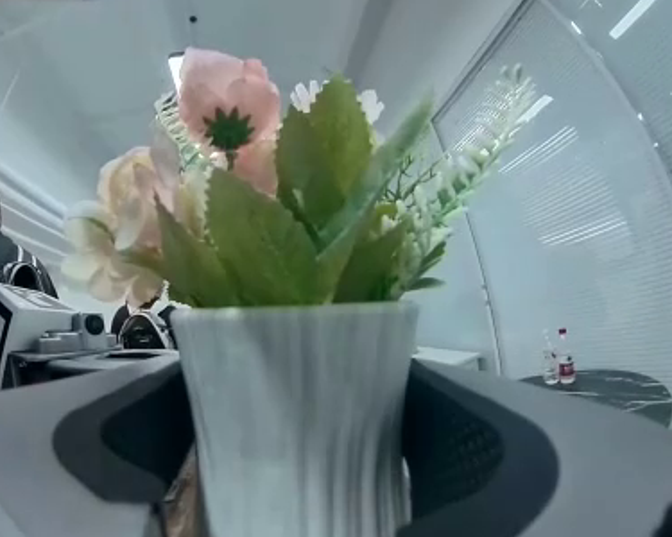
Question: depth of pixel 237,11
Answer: Maybe 148.5 cm.

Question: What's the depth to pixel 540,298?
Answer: About 130.1 cm.

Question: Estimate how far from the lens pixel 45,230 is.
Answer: 139.5 cm or so.

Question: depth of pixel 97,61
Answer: Its depth is about 135.4 cm.

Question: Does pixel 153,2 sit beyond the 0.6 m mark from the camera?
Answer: Yep.

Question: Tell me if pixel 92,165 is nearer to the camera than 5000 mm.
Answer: Yep.

